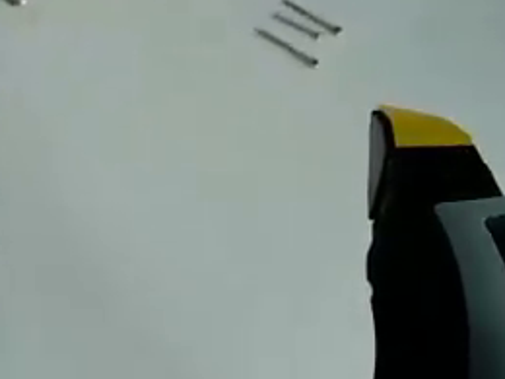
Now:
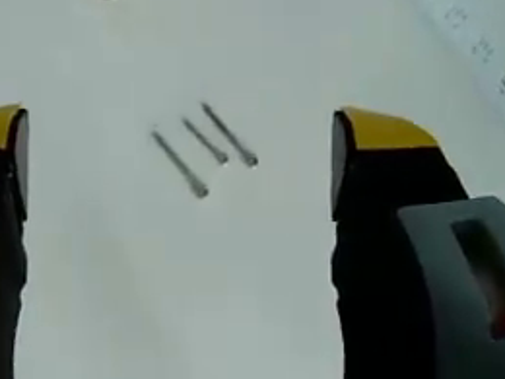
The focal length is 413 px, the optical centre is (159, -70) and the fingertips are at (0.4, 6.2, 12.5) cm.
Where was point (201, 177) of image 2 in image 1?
[305, 51]
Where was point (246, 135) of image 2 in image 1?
[324, 13]
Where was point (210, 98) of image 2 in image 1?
out of view
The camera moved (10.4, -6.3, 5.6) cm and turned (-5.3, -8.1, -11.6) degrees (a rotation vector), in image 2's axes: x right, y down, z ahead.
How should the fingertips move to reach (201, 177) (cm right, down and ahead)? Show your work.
Same point in image 1: (305, 51)
Lens distortion: significant, but it mostly cancels in the depth
Corrected for the turn = (305, 51) rotated by (5.3, 8.1, 11.6) degrees = (344, 50)
Shift in x = 344 - 201 = 143 px
Pixels from centre = 344 - 159 = 185 px
Depth = (focal length · move right - pixels from centre · move ahead) / shift = (413 · 10.4 - 185 · 5.6) / 143 = (4295.2 - 1036) / 143 = 3259.2 / 143 = 22.8 cm
Right of the camera ≈ 2.6 cm
Down from the camera ≈ 15.7 cm
Offset = (right, down, depth) - fingertips = (2.6, 15.7, 22.8) - (0.4, 6.2, 12.5) = (2.2, 9.5, 10.3) cm
Would the fingertips close on that exact spot? no
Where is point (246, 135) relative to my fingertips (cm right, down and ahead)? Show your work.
Same point in image 1: (324, 13)
Lens distortion: significant, but it mostly cancels in the depth
Corrected for the turn = (324, 13) rotated by (5.3, 8.1, 11.6) degrees = (374, 17)
Shift in x = 374 - 246 = 128 px
Pixels from centre = 374 - 159 = 215 px
Depth = (focal length · move right - pixels from centre · move ahead) / shift = (413 · 10.4 - 215 · 5.6) / 128 = (4295.2 - 1204) / 128 = 3091.2 / 128 = 24.1 cm
Right of the camera ≈ 5.6 cm
Down from the camera ≈ 13.3 cm
Offset = (right, down, depth) - fingertips = (5.6, 13.3, 24.1) - (0.4, 6.2, 12.5) = (5.2, 7.1, 11.6) cm
Would the fingertips close on that exact spot? no
